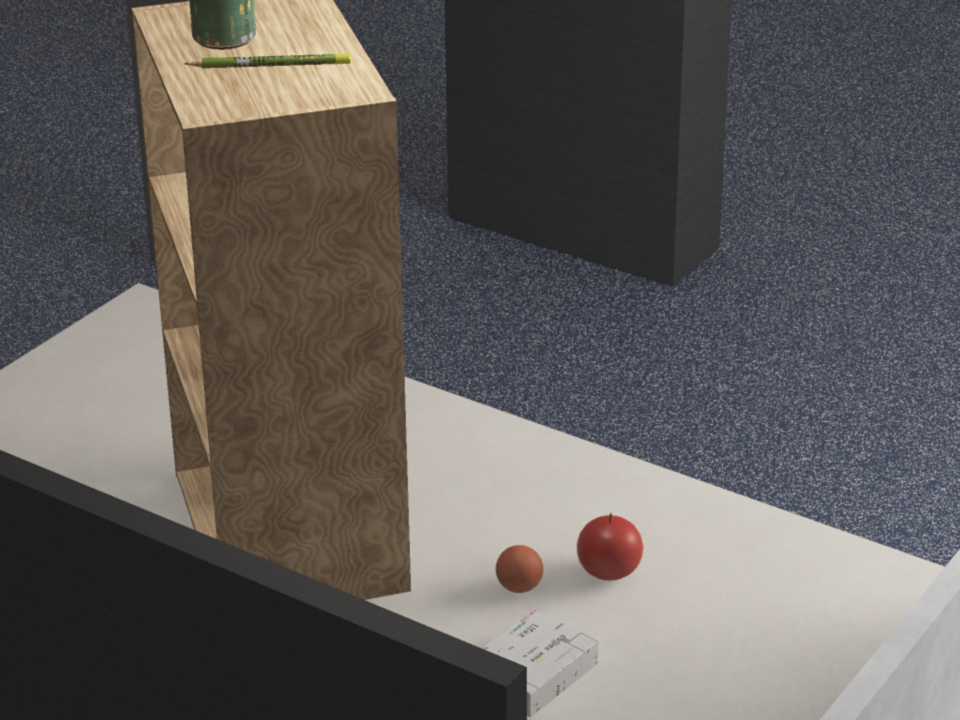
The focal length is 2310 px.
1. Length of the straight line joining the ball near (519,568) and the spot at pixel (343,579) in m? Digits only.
0.16
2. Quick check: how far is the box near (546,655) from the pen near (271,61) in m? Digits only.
0.54
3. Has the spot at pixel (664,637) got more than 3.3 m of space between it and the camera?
No.
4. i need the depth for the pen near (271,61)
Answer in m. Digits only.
1.87
